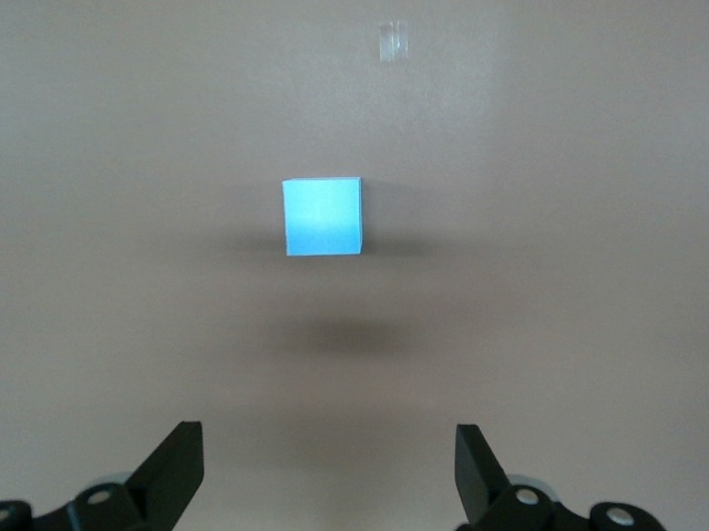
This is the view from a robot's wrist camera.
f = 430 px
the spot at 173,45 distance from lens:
36.6 cm
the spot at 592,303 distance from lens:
42.0 cm
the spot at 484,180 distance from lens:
39.2 cm
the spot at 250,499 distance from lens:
48.3 cm
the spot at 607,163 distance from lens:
38.6 cm
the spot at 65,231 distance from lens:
40.8 cm
